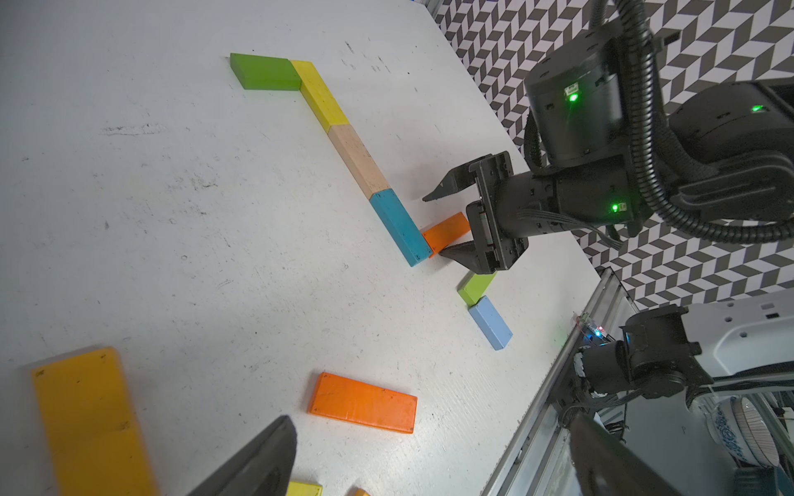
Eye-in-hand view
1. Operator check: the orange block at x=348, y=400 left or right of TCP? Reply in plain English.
Aligning the TCP with the orange block at x=348, y=400 requires a shift to the left.
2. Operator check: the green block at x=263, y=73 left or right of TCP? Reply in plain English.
Aligning the TCP with the green block at x=263, y=73 requires a shift to the left.
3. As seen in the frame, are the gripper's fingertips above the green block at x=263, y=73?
No.
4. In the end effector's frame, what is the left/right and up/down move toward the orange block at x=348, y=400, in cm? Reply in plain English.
In the gripper frame, pointing the fingers straight at the orange block at x=348, y=400 calls for a shift of 5.6 centimetres left and 10.4 centimetres down.
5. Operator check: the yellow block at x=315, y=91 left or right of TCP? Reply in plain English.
Aligning the TCP with the yellow block at x=315, y=91 requires a shift to the left.
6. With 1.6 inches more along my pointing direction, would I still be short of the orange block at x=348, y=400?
yes
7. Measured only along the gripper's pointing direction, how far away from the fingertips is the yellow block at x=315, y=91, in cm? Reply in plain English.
The yellow block at x=315, y=91 lies ahead of the gripper tips, along the gripper axis, by 32.2 centimetres.
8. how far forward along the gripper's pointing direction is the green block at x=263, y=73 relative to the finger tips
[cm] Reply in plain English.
Looking down the gripper's axis, the fingertips are behind the green block at x=263, y=73 by 29.3 centimetres.
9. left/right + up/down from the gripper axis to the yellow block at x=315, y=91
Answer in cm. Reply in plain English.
The sideways and vertical offset from the gripper's axis to the yellow block at x=315, y=91 is 12.3 centimetres left and 11.0 centimetres up.
